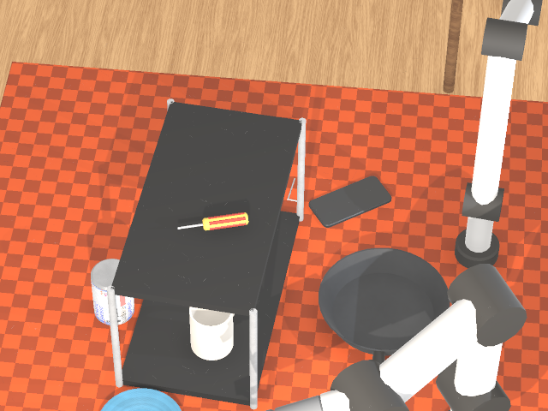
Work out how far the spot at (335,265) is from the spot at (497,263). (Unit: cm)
31cm
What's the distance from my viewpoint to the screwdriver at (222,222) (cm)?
336cm
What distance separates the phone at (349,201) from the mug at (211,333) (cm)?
47cm
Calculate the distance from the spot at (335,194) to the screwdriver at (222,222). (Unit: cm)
47cm
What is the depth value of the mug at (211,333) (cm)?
345cm
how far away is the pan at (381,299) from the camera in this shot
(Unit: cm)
362cm
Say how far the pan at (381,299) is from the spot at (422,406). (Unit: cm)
25cm
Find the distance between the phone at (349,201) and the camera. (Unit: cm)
377cm
